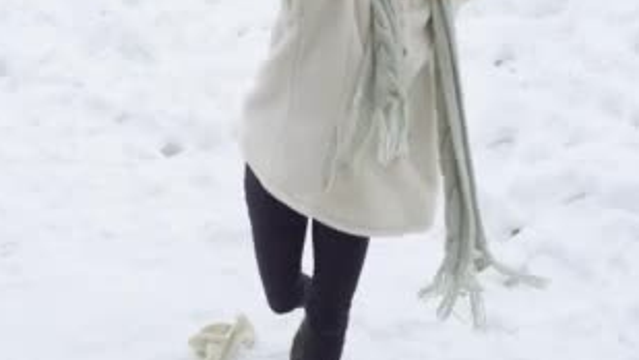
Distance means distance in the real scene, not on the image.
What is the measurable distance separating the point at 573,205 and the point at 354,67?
2083 millimetres

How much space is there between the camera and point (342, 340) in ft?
8.03

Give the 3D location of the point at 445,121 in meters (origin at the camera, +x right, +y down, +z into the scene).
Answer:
(0.34, -0.16, 2.31)

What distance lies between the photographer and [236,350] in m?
2.97

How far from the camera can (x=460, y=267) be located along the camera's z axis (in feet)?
8.27

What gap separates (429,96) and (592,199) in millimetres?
1763

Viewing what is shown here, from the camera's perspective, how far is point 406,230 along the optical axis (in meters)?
2.24

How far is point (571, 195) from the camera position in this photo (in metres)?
3.81

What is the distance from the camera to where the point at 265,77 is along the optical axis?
2108 mm

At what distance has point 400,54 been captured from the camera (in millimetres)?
1971

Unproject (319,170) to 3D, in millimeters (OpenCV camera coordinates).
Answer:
(-1, -23, 2086)

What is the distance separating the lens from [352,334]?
10.2 feet

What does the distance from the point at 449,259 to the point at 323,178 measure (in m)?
0.62

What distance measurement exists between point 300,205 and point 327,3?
531mm

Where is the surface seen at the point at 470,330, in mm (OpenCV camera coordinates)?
(555, 552, 3185)

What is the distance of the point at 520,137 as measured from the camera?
4.13 meters
